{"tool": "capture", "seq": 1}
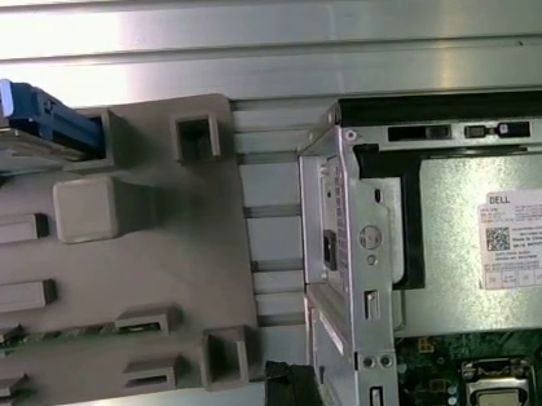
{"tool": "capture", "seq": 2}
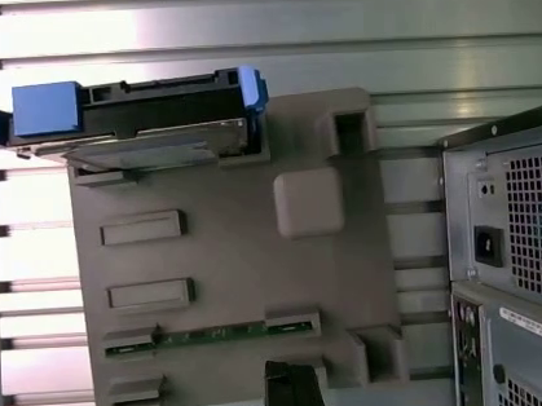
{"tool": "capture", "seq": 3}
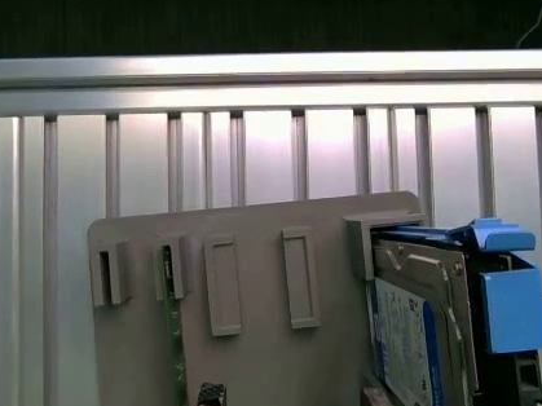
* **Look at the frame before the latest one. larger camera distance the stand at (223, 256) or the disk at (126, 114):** stand
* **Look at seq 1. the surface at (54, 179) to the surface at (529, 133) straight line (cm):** 30.1
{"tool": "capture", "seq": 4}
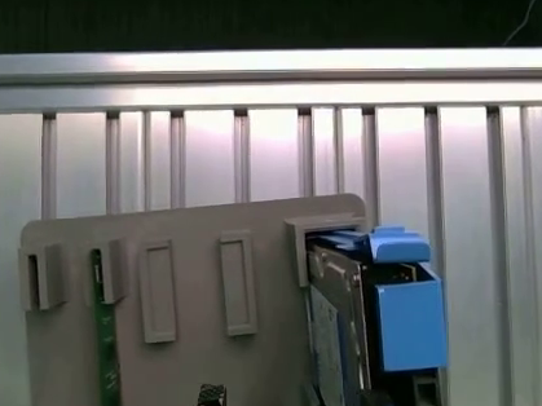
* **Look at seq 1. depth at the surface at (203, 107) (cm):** 37.0
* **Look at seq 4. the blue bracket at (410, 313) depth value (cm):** 15.7
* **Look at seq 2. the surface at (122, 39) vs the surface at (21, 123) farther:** surface at (122, 39)
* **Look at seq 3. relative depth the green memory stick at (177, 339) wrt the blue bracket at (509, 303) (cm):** 13.1
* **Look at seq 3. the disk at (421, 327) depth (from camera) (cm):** 21.9
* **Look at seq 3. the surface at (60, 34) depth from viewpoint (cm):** 110.0
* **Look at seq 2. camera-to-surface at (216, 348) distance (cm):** 35.7
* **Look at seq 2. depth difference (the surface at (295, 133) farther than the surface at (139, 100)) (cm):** 15.0
